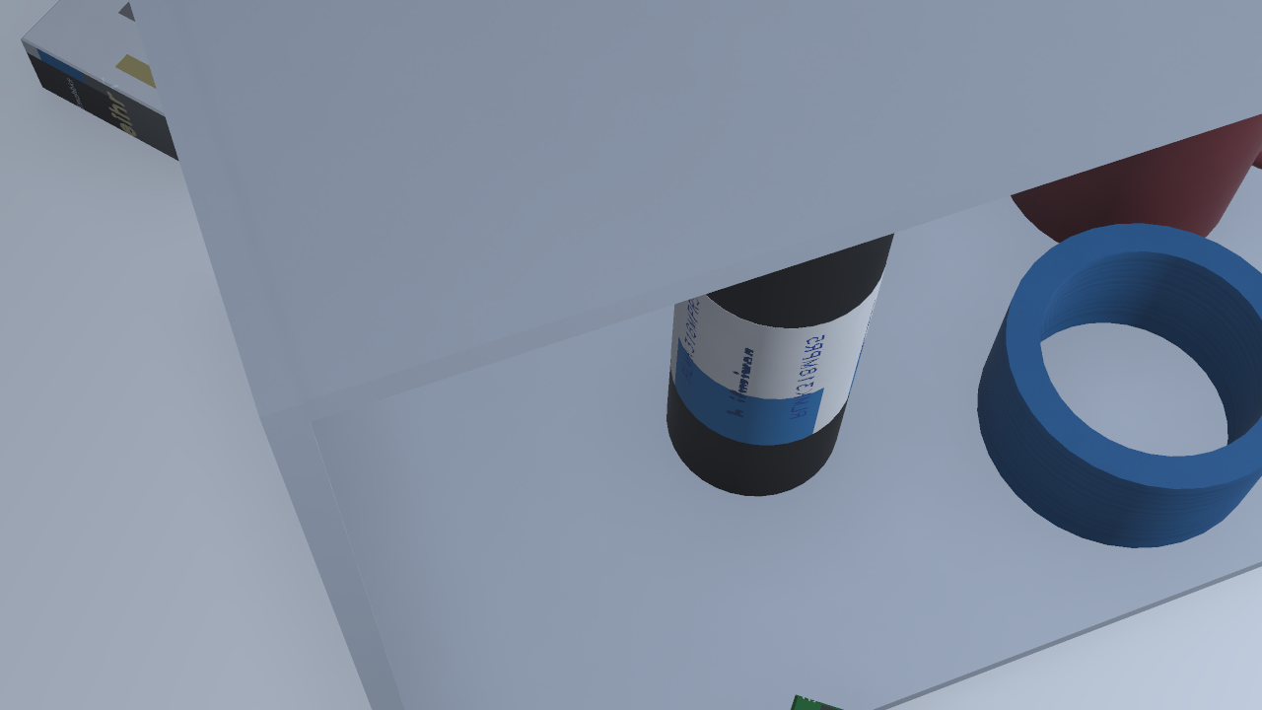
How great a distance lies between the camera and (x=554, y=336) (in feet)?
0.851

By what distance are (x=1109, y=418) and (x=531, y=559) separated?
0.680 feet

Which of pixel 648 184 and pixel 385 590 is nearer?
pixel 648 184

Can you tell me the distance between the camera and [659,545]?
571 millimetres

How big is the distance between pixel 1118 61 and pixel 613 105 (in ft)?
0.274

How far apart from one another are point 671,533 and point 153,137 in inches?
9.87

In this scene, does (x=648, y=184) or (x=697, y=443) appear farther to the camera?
(x=697, y=443)

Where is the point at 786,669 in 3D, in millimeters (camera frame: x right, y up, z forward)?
(50, -101, 551)

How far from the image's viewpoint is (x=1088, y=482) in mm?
544

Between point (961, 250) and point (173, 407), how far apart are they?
0.950 feet

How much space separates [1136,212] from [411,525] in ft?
0.899

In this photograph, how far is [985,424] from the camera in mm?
586

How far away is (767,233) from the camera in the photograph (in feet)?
0.864

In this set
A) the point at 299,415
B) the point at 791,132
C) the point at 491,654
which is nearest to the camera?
the point at 299,415

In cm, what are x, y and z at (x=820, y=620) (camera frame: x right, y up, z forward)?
(6.2, -8.7, 55.9)

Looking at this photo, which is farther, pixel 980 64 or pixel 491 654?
pixel 491 654

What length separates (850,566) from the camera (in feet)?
1.864

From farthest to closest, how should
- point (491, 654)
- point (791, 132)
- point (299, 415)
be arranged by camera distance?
point (491, 654)
point (791, 132)
point (299, 415)

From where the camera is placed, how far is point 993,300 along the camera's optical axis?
2.031 feet

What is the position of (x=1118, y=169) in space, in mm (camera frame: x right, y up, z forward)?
(166, 63, 583)

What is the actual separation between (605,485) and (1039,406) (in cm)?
14.6

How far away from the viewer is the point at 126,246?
2.072ft

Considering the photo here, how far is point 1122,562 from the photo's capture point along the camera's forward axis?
571 millimetres
